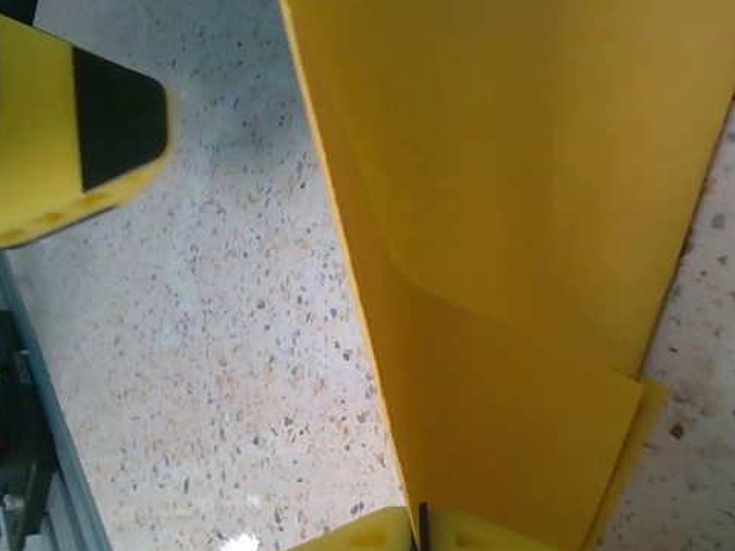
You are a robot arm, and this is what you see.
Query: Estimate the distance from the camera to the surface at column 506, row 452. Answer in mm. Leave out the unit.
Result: 93
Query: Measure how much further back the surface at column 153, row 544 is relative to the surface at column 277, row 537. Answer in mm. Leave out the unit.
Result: 60
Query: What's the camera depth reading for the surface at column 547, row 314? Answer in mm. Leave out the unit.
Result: 95
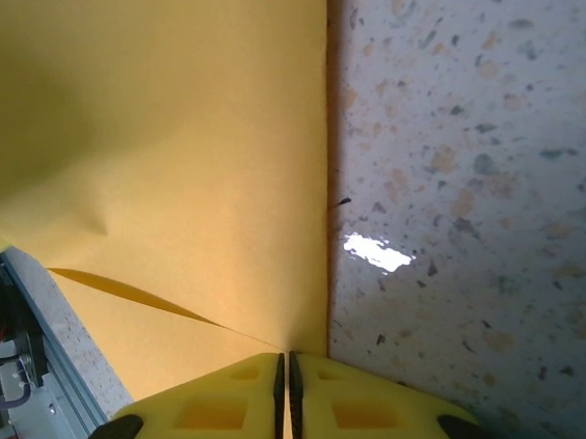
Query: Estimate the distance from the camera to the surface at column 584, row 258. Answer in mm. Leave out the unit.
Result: 52
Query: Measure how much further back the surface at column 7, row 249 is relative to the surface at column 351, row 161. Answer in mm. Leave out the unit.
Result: 298
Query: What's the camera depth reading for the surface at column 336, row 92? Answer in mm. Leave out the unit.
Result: 73
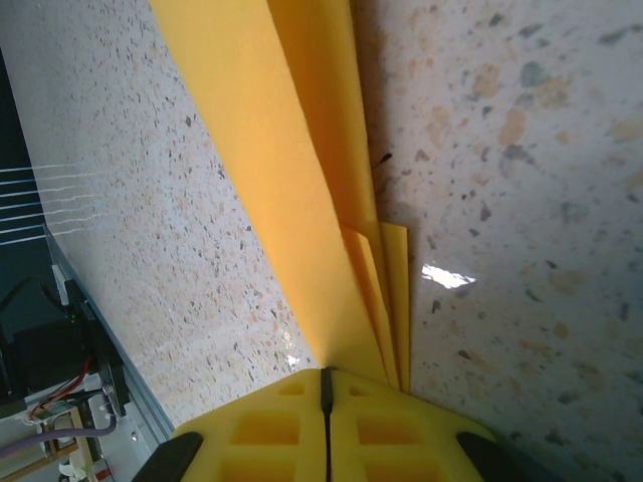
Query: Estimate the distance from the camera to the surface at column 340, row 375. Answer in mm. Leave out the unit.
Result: 85
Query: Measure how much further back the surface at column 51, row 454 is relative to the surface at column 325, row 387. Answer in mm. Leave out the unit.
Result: 1999
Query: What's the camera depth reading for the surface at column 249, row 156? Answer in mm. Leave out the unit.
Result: 88
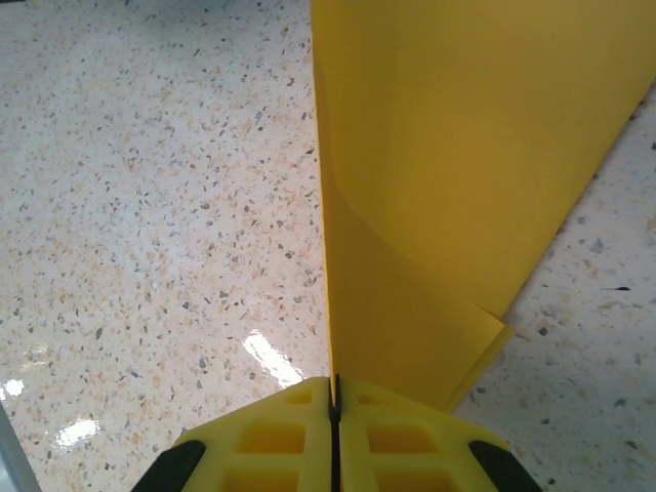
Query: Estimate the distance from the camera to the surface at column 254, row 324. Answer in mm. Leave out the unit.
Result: 140
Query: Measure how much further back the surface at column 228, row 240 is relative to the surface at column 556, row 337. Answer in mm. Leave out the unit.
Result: 51
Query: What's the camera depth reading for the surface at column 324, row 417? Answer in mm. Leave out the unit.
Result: 70
